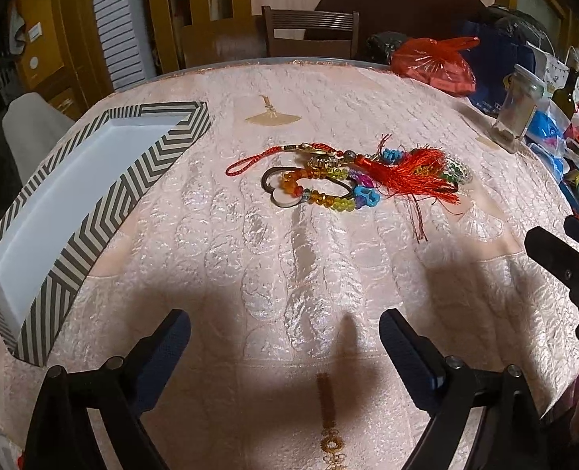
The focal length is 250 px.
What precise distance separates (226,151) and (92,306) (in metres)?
0.20

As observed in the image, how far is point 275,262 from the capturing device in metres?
0.17

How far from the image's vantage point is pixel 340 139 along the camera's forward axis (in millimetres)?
265

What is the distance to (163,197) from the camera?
0.678ft

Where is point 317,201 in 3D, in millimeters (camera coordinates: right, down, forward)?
(23, -27, 196)

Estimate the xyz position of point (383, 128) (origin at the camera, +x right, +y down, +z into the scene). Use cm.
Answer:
(12.5, -14.3, 28.9)

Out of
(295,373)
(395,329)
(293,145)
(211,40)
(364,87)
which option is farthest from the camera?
(211,40)

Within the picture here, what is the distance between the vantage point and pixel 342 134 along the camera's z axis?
0.898 ft

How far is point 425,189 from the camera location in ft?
0.71

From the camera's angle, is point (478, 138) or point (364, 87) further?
point (364, 87)

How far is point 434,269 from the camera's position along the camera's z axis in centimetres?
16.4

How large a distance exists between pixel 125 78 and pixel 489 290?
1.38 m

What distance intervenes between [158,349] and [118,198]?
0.16 metres

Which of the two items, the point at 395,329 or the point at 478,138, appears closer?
the point at 395,329

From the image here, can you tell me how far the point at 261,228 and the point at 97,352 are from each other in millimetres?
159

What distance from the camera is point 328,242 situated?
0.584 ft

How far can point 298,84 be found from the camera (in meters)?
0.38
